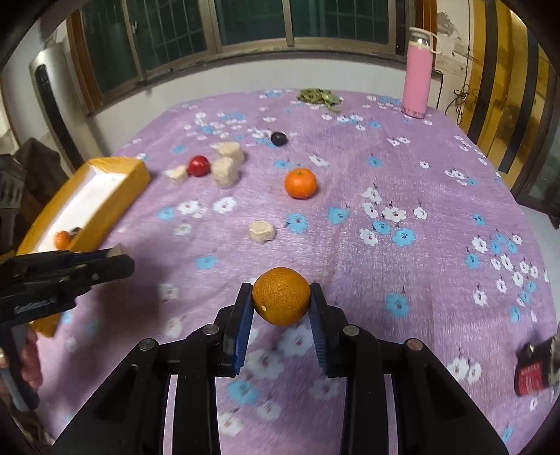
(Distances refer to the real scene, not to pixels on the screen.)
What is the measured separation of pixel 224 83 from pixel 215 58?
0.185 metres

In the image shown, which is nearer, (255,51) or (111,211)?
(111,211)

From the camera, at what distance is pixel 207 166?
10.86 inches

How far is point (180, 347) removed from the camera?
7.3 centimetres

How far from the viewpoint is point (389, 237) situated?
19.3 centimetres

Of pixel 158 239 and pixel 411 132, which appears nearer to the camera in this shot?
pixel 158 239

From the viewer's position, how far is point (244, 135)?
1.161ft

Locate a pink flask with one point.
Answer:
[417, 72]

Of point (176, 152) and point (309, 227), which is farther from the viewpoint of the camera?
point (176, 152)

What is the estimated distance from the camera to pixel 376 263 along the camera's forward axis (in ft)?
0.581

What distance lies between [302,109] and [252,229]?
35.5 cm

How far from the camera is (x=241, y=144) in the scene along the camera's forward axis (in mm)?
330

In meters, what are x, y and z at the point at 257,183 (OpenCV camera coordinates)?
(-0.026, -0.062, 0.258)

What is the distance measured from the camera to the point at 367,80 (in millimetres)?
909

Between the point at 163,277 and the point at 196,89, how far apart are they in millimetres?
1380

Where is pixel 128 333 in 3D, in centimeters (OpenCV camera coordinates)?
(-14.0, 9.4, 14.9)

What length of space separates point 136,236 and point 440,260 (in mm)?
341

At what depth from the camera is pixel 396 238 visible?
19.1 cm
